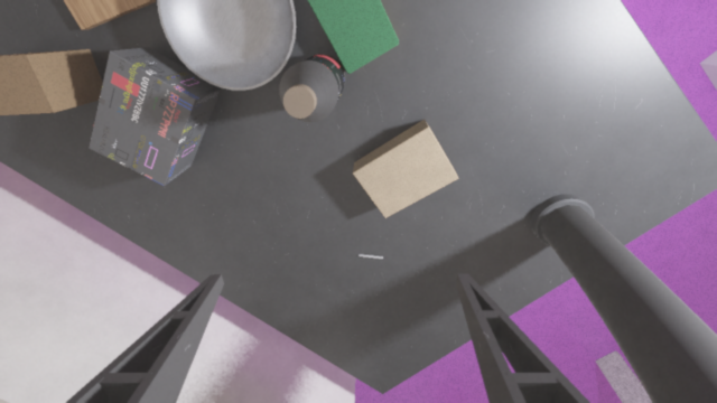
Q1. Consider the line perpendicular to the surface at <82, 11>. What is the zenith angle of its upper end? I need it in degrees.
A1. 0

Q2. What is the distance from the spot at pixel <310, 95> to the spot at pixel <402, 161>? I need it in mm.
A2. 193

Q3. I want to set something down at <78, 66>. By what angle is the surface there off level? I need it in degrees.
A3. 90

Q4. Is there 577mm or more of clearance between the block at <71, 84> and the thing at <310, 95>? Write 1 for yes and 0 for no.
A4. 0

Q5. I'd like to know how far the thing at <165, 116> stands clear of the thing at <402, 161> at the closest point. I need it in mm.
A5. 219

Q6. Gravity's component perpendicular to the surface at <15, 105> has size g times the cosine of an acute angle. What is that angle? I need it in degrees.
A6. 0

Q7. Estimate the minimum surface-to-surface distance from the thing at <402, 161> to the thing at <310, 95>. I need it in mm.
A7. 95

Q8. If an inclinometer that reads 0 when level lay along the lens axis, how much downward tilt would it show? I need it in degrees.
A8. 62

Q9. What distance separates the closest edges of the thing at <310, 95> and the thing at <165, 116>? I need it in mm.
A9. 116

